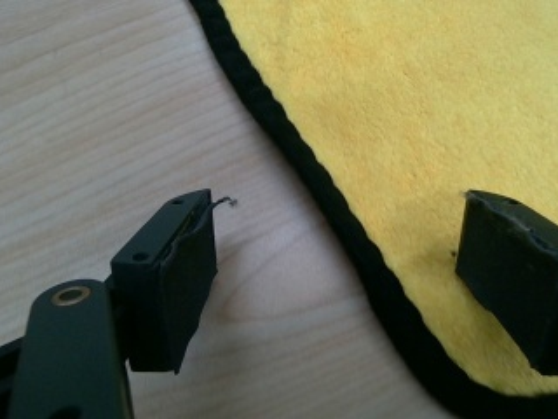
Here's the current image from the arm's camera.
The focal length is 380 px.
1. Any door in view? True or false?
False
2. Which is closer to where the photo was taken from, the point at <182, 198> or the point at <422, 93>?
The point at <182, 198>
3. How far is the point at <211, 75> from the black hem at pixel <347, 236>? A rough figure will do. (Use absent if it's out of view.)
78 mm
